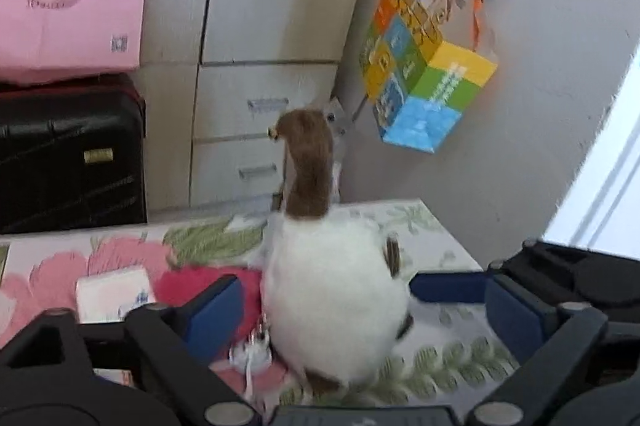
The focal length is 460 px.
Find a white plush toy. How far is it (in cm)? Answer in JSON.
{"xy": [335, 300], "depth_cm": 19.2}
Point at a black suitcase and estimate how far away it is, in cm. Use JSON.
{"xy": [42, 158], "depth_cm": 56.8}
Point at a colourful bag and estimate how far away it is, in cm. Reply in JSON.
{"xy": [427, 72], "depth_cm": 64.8}
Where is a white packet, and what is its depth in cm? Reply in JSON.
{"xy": [113, 297], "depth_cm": 20.2}
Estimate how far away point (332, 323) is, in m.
0.19
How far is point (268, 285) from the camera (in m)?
0.20
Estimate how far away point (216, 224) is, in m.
0.30
